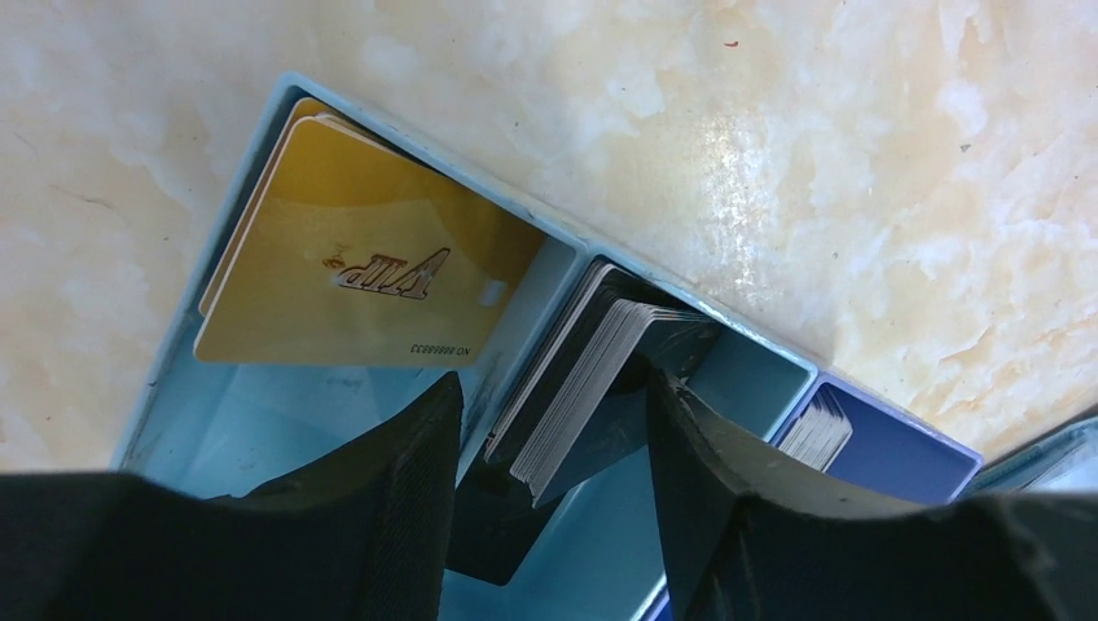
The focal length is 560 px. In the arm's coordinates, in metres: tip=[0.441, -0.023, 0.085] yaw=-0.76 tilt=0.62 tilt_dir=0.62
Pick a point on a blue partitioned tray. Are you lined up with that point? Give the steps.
Blue partitioned tray: at (298, 401)
Going straight down, the gripper lands at: (558, 383)
Gap right in the picture ≈ -0.088 m
Gap up in the picture ≈ -0.029 m
Picture right, in the arm's axes = (cos(yaw), sin(yaw)) = (cos(-0.76), sin(-0.76)) = (0.725, -0.689)
Picture up, in the arm's axes = (-sin(yaw), cos(yaw)) = (0.689, 0.725)
Move = gap right · picture right + gap up · picture up = -0.088 · (0.725, -0.689) + (-0.029) · (0.689, 0.725) = (-0.084, 0.040) m
Goal = tip + move = (0.441, -0.023) + (-0.084, 0.040) = (0.357, 0.017) m
Distance to move = √((-0.084)² + 0.040²) = 0.093 m
Lined up (within 0.02 m)? 0.093 ≥ 0.02, so no
